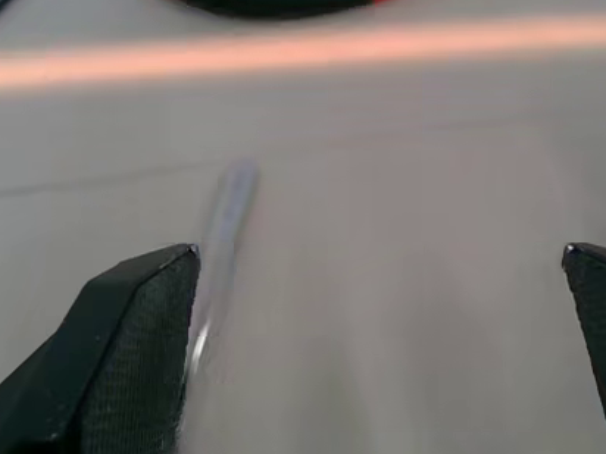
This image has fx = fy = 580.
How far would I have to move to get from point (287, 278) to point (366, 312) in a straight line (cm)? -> 3.2 cm
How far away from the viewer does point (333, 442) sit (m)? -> 0.164 m
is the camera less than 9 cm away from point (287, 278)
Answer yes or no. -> no
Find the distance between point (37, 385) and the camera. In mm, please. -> 63 mm
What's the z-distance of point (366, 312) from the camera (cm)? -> 19.4 cm
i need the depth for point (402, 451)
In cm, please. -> 15.8 cm
